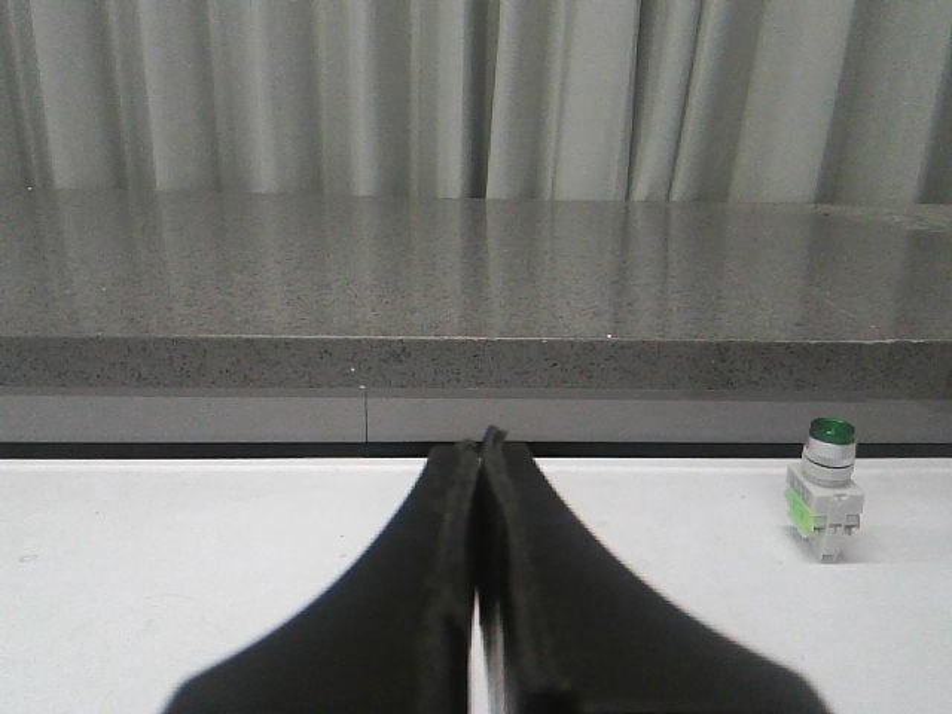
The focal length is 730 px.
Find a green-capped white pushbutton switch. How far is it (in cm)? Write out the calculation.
Position in the image: (824, 499)
Edge pixels: (824, 418), (824, 561)
Size in the image = 561 - 418 = 143 px
Actual size ≈ 8.4 cm
Distance = focal length × actual size / size in the image = 730 × 8.4 / 143 = 42.9 cm
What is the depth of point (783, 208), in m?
1.050
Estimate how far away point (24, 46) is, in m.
1.039
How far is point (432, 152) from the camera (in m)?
1.109
